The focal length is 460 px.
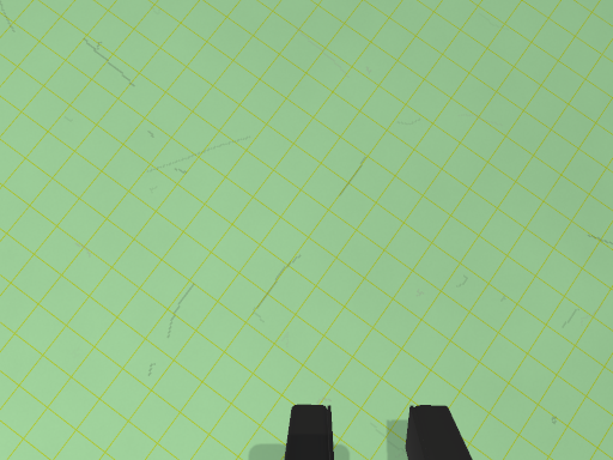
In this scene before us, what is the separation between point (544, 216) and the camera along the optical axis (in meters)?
0.16

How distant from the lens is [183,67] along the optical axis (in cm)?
16.3

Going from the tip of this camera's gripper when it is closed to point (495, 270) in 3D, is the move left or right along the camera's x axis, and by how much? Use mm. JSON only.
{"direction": "right", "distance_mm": 49}

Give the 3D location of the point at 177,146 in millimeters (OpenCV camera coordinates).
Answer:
(-45, -29, 160)

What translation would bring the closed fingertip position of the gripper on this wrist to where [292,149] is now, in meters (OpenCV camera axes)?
(-0.021, -0.080, 0.042)

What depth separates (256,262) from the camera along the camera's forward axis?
156 millimetres

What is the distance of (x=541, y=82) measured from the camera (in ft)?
0.55

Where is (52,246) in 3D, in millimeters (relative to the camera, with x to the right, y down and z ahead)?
(-86, 5, 154)

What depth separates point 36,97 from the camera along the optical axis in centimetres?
16.0

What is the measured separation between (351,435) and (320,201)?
7.8 cm

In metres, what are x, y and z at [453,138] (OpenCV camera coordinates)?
(0.052, -0.033, 0.163)

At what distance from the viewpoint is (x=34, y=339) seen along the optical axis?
15.1cm

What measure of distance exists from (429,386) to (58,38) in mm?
177

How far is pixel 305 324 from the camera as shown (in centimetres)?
15.4

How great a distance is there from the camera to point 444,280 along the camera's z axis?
15.7cm

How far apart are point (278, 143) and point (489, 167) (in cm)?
7.5

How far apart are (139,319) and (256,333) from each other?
0.129 feet

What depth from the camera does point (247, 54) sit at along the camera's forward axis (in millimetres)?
164

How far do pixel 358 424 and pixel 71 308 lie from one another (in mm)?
103

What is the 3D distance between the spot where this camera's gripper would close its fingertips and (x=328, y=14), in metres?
0.14

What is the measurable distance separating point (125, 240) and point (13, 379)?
5.7cm

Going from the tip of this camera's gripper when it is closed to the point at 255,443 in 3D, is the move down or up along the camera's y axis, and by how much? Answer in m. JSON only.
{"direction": "down", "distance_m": 0.018}
